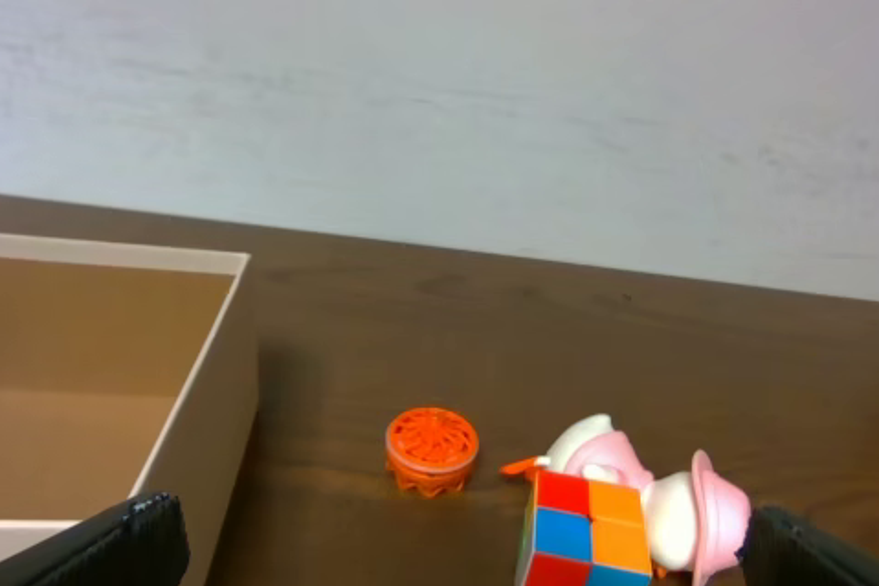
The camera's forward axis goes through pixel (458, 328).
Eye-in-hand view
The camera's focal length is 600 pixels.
In the camera's frame, with x right, y up, z backward, what is the (x, y, z) position of the orange disc in millimeters?

(-14, -67, -326)

